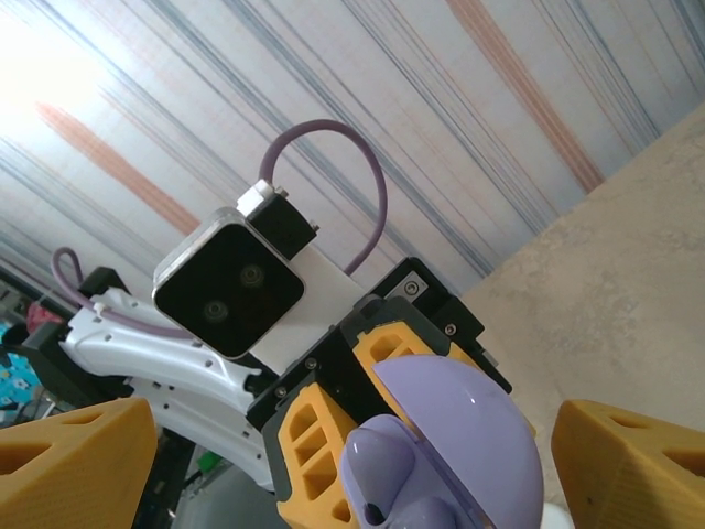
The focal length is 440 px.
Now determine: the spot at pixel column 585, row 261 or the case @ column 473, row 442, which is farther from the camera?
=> The spot at pixel column 585, row 261.
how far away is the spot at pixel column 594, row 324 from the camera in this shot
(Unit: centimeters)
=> 49.6 cm.
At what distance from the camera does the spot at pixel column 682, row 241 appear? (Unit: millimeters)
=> 483 mm.
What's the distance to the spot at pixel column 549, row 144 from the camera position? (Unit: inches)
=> 27.1 in.
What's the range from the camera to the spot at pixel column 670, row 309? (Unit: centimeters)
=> 44.1 cm.
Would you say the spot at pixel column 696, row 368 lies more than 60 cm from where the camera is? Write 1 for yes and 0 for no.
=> 0
